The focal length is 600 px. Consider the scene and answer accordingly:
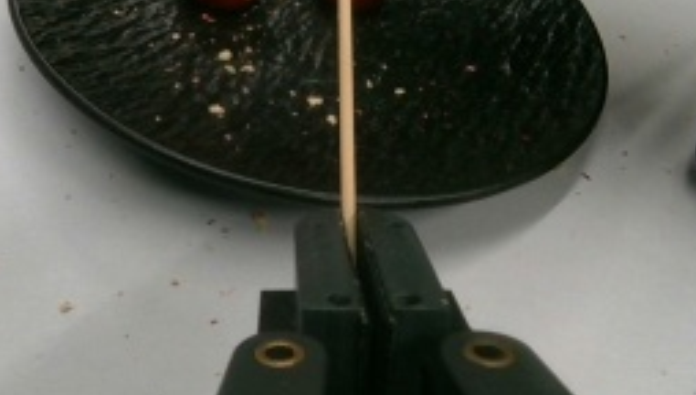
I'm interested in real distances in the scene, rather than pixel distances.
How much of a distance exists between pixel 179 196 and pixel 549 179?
0.404ft

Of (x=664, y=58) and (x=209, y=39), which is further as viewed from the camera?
(x=664, y=58)

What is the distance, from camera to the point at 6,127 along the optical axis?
6.71 inches

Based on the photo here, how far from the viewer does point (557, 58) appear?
0.739 ft

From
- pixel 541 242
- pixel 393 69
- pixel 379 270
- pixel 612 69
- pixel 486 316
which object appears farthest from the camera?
pixel 612 69

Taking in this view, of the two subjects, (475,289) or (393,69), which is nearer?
(475,289)

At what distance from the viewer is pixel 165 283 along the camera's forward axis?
0.149 meters

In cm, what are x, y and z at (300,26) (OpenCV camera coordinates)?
(-1.8, -6.3, 22.0)

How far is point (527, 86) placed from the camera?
8.44 inches

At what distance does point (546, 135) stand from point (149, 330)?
131 millimetres

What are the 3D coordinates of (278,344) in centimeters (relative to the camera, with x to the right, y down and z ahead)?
(-0.9, 1.8, 7.2)

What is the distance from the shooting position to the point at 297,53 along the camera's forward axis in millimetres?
209

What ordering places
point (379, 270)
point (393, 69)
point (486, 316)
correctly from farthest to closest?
point (393, 69)
point (486, 316)
point (379, 270)

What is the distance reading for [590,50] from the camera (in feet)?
0.743

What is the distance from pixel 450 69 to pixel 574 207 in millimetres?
64

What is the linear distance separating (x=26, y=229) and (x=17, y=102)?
0.166 feet

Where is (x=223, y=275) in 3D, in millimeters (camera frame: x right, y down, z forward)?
(-33, 21, 155)

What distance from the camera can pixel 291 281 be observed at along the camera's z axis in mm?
158

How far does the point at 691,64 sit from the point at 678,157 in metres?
0.071

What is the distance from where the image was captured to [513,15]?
0.245 m

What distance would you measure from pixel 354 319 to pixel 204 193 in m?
0.104

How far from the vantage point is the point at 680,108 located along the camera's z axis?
0.837 feet

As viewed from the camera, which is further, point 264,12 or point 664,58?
point 664,58
